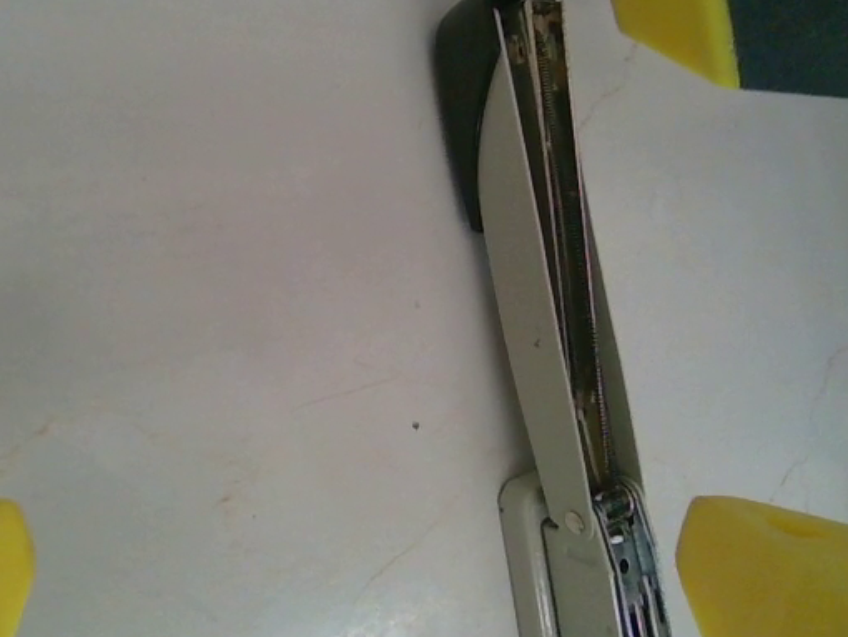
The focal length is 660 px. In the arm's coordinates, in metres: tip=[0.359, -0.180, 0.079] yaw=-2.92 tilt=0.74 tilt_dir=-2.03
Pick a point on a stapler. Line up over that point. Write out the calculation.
Stapler: at (581, 548)
Going straight down, the gripper lands at: (216, 470)
Gap right in the image ≈ 0.092 m
Gap up in the image ≈ -0.026 m
Image right, in the arm's axes = (cos(yaw), sin(yaw)) = (cos(-2.92), sin(-2.92)) = (-0.976, -0.220)
Image up, in the arm's axes = (-sin(yaw), cos(yaw)) = (0.220, -0.976)
Move = gap right × image right + gap up × image up = 0.092 × (-0.976, -0.220) + (-0.026) × (0.220, -0.976) = (-0.096, 0.005) m
Target = tip + move = (0.359, -0.180) + (-0.096, 0.005) = (0.263, -0.175) m
Length of the move = √((-0.096)² + 0.005²) = 0.096 m
Already lined up (within 0.02 m)? 0.096 ≥ 0.02, so no
